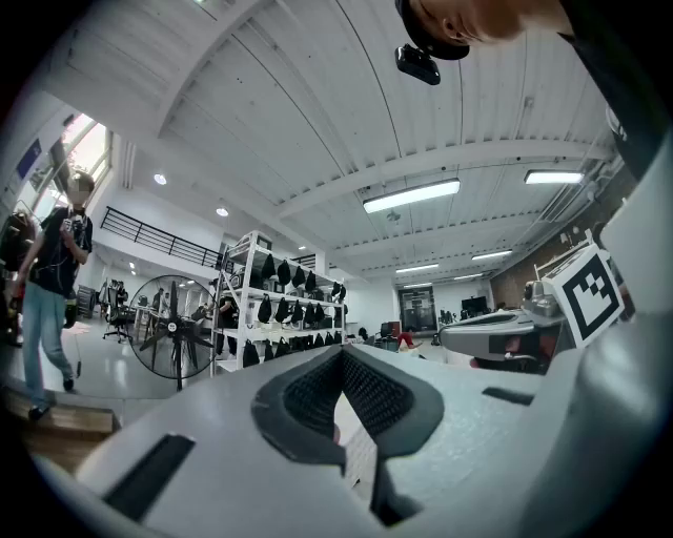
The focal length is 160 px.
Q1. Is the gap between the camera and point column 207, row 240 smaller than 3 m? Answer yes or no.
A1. no

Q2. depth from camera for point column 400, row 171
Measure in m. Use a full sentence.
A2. Measured from the camera, point column 400, row 171 is 1.57 m away.

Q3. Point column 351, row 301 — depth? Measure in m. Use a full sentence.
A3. In this image, the depth of point column 351, row 301 is roughly 6.22 m.

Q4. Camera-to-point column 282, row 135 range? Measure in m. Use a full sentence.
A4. From the look of it, point column 282, row 135 is 1.31 m from the camera.

